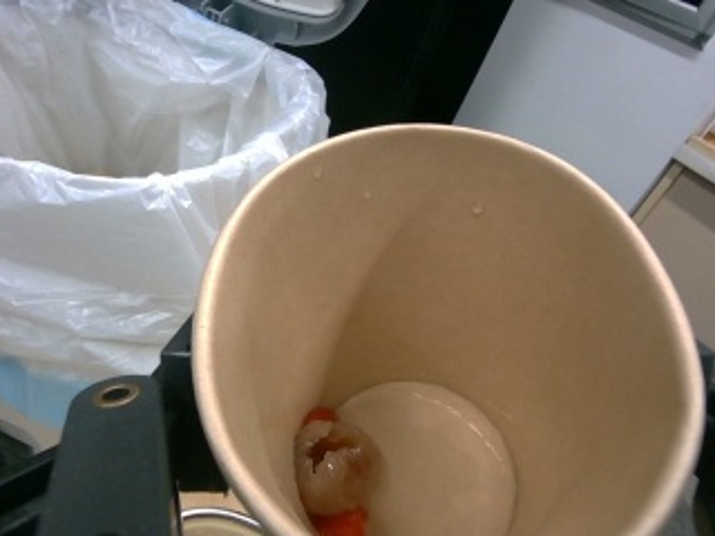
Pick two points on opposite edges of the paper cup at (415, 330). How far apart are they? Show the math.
True size: about 7.3 cm
Edge pixels: (195, 330), (689, 330)
Size in the image = 689 - 195 = 494 px
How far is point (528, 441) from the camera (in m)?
0.132
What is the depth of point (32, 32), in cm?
27.1
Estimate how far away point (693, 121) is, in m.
1.203
